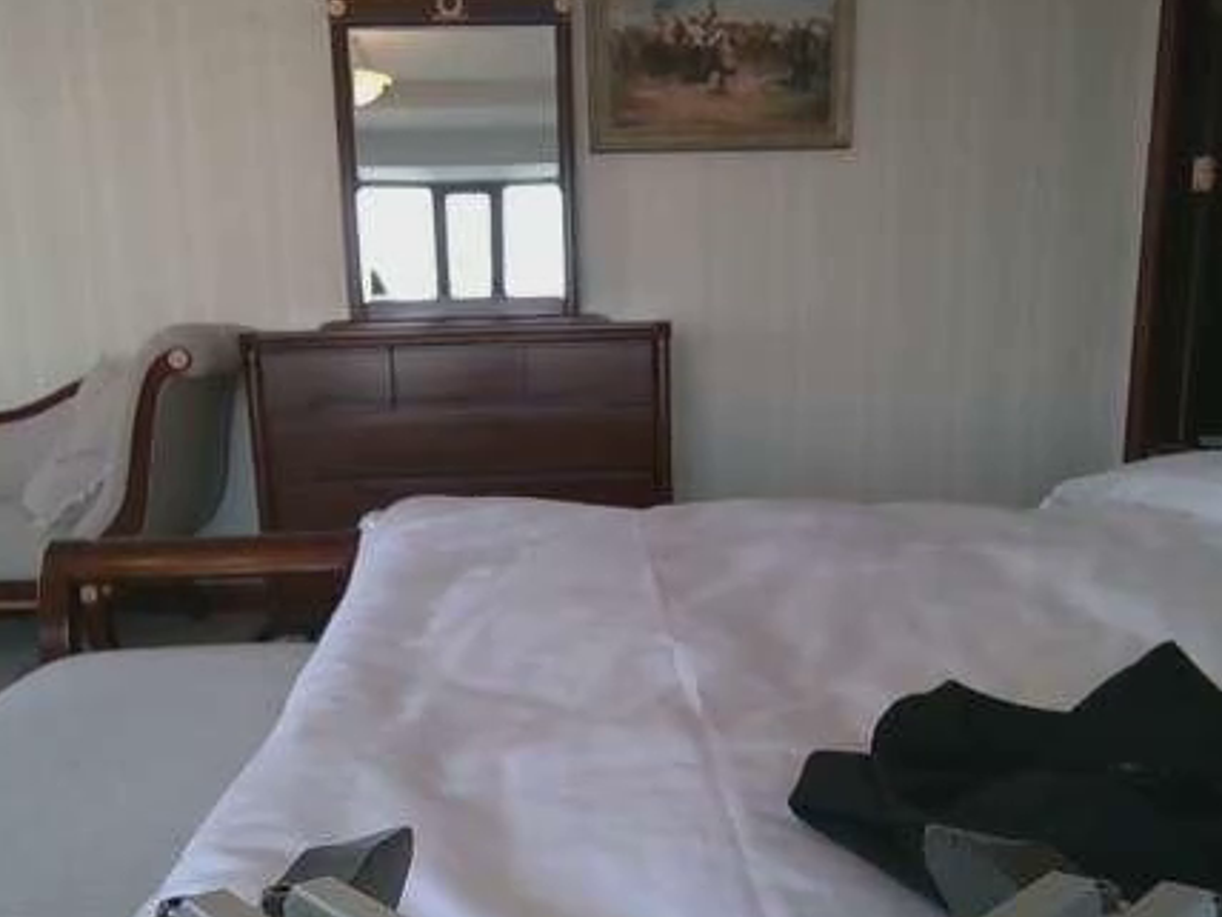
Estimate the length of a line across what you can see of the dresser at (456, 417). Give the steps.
Physical span: about 109.9 cm
Edges: (253, 434), (666, 400)
Span in pixels = sqrt((666 - 253)^2 + (434 - 400)^2) = 414 px
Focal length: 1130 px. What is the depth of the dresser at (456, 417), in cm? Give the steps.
Depth = focal length * physical span / span in pixels = 1130 * 109.9 / 414 = 300.0 cm
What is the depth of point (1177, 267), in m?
3.39
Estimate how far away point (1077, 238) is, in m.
3.49
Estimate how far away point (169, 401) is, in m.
2.76
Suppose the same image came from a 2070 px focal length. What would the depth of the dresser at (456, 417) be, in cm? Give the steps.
Depth = focal length * physical span / span in pixels = 2070 * 109.9 / 414 = 549.5 cm
